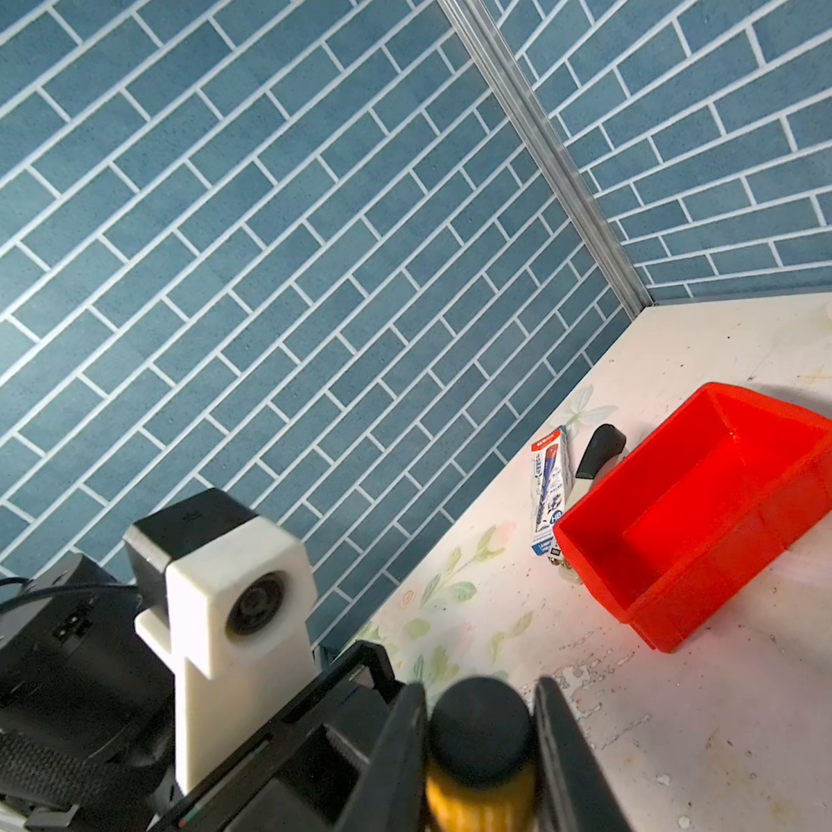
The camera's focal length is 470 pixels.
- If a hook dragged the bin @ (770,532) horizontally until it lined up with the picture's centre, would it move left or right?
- left
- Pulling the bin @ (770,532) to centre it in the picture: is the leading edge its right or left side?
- left
